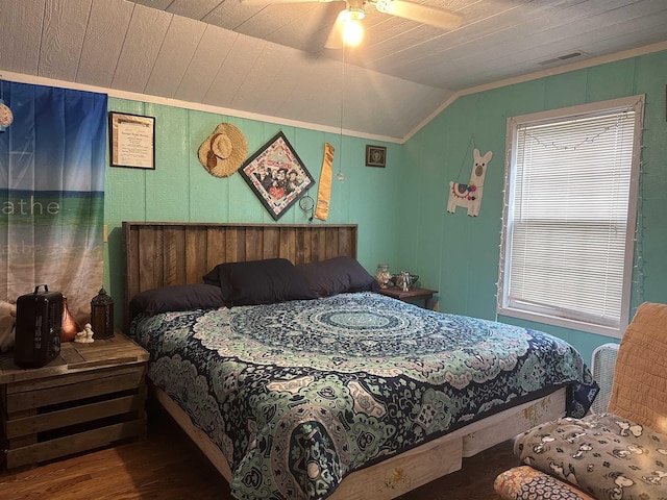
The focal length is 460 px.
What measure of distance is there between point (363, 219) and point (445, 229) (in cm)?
77

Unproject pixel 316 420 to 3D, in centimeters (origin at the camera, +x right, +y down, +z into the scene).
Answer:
(-6, 57, 155)

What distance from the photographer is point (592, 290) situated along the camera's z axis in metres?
3.15

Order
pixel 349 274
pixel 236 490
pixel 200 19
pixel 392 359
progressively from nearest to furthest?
1. pixel 236 490
2. pixel 392 359
3. pixel 200 19
4. pixel 349 274

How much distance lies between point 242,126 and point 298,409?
2.57 meters

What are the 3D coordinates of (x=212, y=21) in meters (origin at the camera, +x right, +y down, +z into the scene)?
(-0.70, -1.32, 2.65)

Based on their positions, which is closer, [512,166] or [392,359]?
[392,359]

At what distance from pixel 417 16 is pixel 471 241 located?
2.19 meters

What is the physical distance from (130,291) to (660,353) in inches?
115

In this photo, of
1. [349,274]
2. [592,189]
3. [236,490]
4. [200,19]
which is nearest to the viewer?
[236,490]

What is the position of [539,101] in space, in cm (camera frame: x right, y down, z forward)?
(152, -110, 341)

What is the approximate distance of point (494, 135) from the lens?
3721 mm

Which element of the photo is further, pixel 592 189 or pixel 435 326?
pixel 592 189

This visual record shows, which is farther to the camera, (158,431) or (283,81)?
(283,81)

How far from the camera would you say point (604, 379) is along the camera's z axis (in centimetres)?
279

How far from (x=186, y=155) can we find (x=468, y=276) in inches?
97.3

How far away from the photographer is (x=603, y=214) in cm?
309

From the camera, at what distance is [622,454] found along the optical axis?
1467 millimetres

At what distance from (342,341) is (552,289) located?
6.26ft

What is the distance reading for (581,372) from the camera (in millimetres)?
2533

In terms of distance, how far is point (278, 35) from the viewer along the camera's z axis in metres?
2.84

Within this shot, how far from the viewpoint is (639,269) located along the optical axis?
9.56 feet

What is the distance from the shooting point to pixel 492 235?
374cm
